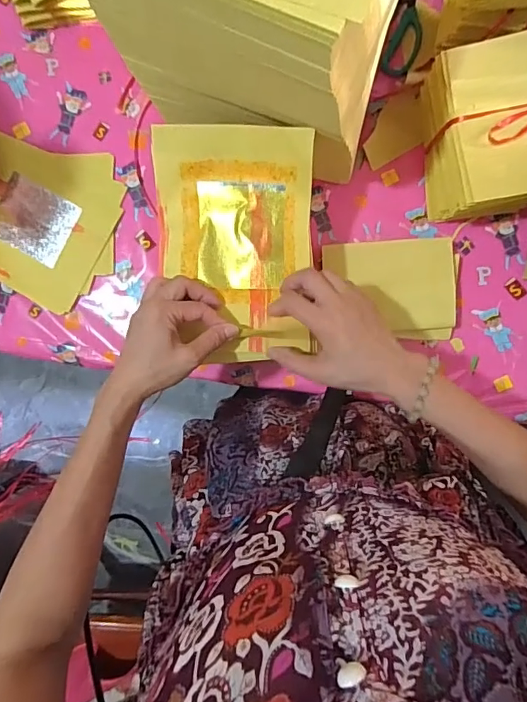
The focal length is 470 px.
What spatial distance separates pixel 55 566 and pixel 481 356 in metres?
0.546

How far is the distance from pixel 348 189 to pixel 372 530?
46.8 centimetres

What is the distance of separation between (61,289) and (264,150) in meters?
0.340

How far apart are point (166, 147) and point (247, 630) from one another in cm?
42.4

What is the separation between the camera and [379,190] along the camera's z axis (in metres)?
0.626

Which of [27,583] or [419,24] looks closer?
[27,583]

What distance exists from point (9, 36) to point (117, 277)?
344 millimetres

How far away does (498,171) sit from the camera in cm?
50.0

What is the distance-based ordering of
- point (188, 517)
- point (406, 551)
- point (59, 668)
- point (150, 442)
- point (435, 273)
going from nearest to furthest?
point (406, 551), point (59, 668), point (188, 517), point (435, 273), point (150, 442)

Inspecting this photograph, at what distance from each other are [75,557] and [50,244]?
1.375ft

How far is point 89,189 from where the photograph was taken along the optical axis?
0.629 metres

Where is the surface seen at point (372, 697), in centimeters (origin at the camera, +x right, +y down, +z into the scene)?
(4.6, 14.6, 19.8)

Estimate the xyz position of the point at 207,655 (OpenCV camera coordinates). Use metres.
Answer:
(-0.026, 0.142, 0.220)

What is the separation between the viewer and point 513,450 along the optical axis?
383 mm

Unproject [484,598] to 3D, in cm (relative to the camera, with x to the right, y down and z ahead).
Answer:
(10.3, 11.6, 22.0)

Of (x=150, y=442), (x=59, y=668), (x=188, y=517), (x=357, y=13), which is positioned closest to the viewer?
(x=357, y=13)

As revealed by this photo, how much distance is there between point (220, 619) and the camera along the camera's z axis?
0.233 meters

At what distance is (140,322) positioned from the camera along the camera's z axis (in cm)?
42.1

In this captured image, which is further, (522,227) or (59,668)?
(522,227)

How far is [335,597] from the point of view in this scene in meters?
0.241

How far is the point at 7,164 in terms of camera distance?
0.622 meters

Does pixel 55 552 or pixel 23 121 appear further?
pixel 23 121

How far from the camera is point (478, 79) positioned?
1.617ft
